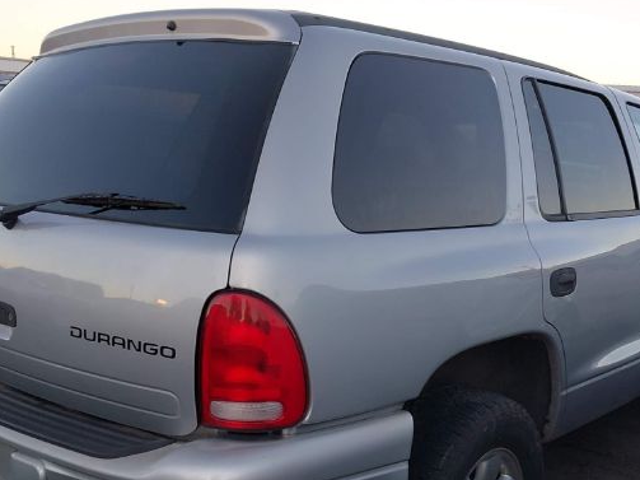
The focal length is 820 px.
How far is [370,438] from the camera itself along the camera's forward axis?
2084 mm

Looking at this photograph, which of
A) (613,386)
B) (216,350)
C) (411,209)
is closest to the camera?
(216,350)

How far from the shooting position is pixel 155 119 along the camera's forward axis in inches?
91.0

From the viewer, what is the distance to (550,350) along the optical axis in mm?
2813

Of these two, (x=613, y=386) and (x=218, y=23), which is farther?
(x=613, y=386)

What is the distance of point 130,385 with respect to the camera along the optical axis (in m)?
2.03

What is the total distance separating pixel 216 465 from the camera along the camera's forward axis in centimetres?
186

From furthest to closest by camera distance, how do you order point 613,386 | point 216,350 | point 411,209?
point 613,386 → point 411,209 → point 216,350

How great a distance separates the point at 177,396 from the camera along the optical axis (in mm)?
1952

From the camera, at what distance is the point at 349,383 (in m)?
2.04

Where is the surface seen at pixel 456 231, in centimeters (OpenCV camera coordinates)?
(41, -3, 245)

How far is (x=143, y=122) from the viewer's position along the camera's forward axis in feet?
7.65

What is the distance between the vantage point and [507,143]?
9.08ft

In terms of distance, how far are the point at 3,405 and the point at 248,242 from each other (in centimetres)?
94

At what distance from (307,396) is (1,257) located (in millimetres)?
975

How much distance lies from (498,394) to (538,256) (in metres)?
0.47

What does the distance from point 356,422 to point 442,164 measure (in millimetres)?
865

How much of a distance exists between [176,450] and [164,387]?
15cm

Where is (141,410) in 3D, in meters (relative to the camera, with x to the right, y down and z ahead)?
(-0.44, 0.42, 2.03)

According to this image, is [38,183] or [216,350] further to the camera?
[38,183]

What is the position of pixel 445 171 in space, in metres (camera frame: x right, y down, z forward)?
(0.39, -0.21, 2.53)

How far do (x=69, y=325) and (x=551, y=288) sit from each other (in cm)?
154

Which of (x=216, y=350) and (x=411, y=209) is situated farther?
(x=411, y=209)
